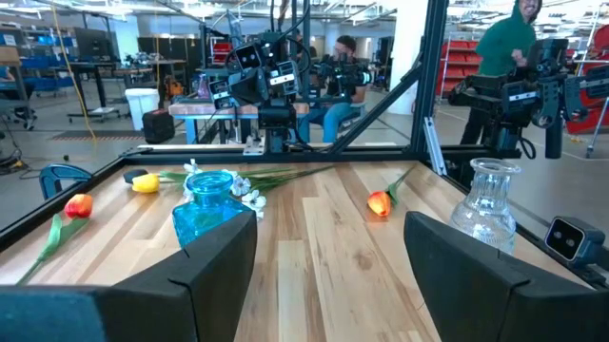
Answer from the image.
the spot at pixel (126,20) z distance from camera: 168.5 inches
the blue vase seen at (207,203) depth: 12.1 inches
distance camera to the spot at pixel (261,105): 27.6 inches
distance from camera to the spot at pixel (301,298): 13.2 inches
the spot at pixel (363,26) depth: 164.7 inches
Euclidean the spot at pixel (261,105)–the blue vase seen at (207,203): 17.1 inches
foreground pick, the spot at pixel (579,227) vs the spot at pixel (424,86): the spot at pixel (579,227)
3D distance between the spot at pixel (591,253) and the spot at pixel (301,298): 14.2 inches
